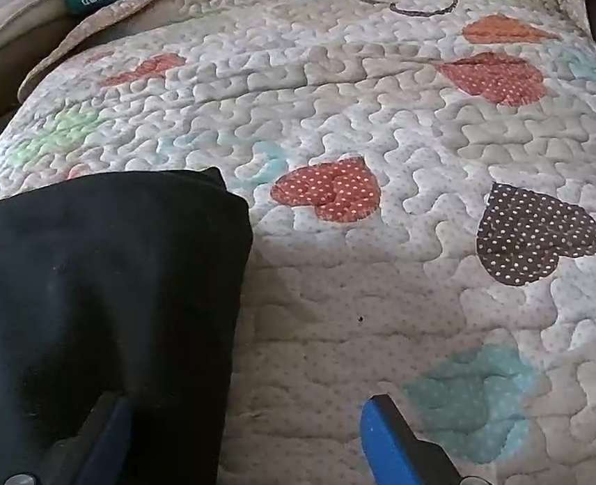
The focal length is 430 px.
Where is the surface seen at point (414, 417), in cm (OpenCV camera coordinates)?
(4.7, 6.7, 15.4)

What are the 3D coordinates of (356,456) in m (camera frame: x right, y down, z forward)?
(0.024, 0.079, 0.145)

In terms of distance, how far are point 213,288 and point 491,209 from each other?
15.9cm

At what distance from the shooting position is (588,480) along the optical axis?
120 millimetres

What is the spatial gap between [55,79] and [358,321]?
0.497 metres

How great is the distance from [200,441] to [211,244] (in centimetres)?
7.1

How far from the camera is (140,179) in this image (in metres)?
0.171

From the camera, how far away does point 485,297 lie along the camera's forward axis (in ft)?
0.608

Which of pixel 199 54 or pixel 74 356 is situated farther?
pixel 199 54

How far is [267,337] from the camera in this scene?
0.615 feet

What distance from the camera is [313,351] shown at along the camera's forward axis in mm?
180

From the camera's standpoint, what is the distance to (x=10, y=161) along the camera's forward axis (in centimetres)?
32.9

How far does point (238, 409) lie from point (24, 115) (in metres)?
0.434

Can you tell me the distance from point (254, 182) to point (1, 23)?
53.7cm

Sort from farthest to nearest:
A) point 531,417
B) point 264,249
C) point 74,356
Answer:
point 264,249
point 531,417
point 74,356

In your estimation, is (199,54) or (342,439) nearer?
(342,439)

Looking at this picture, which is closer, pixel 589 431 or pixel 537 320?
pixel 589 431

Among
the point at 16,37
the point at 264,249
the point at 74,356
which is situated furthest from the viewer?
the point at 16,37

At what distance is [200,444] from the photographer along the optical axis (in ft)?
0.404

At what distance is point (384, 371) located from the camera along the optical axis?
0.169m

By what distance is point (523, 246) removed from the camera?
201 mm

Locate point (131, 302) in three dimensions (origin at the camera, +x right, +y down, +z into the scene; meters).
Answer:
(-0.054, 0.019, 0.132)

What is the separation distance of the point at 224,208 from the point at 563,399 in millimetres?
164
